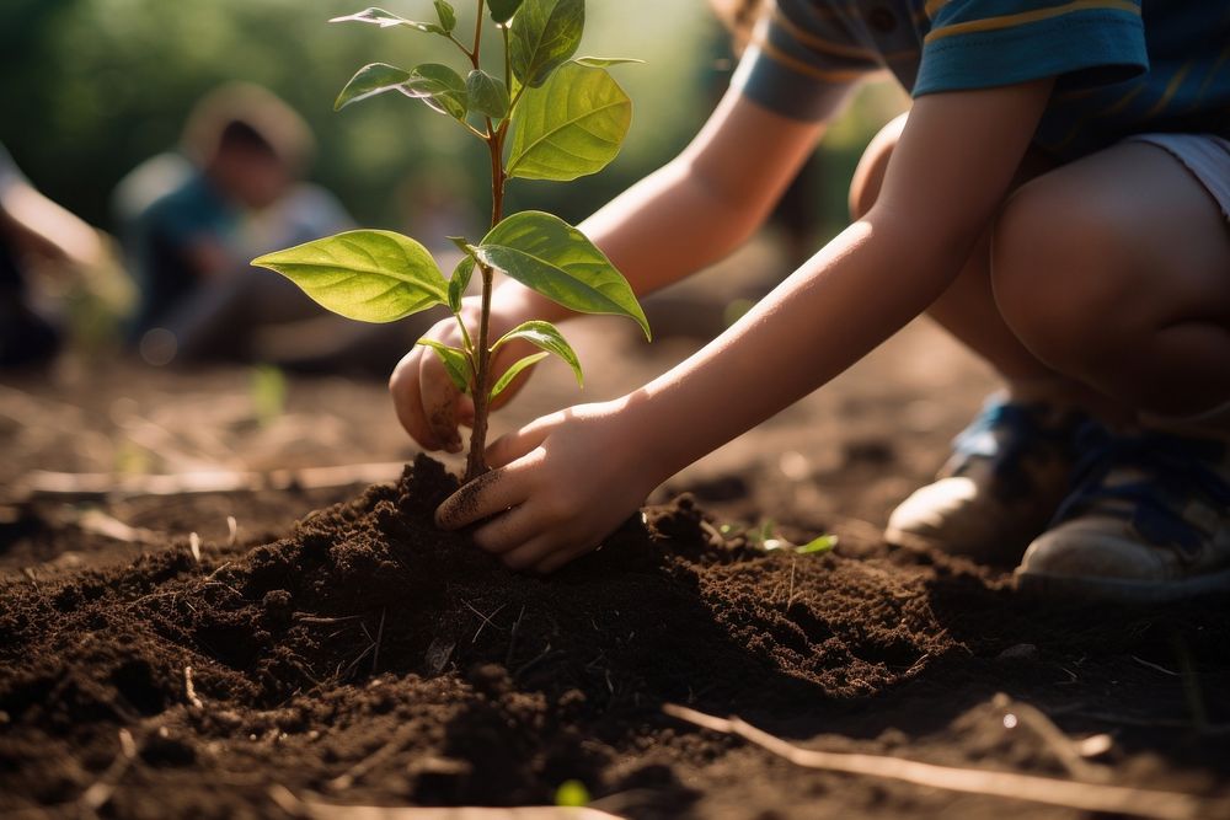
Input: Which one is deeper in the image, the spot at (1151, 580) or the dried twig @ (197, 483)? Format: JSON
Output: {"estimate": "dried twig @ (197, 483)"}
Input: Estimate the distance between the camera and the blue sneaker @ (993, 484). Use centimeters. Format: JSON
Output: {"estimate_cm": 96.3}
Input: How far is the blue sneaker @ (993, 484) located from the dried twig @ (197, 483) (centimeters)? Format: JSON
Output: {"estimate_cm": 51.5}
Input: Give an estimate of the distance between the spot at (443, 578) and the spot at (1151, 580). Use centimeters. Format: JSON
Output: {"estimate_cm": 36.5}
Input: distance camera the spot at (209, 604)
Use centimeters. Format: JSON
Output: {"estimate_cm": 78.3}
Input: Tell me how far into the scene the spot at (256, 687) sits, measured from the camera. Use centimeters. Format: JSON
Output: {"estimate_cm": 74.6}
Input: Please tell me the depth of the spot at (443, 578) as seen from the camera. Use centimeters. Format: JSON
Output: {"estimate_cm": 78.5}
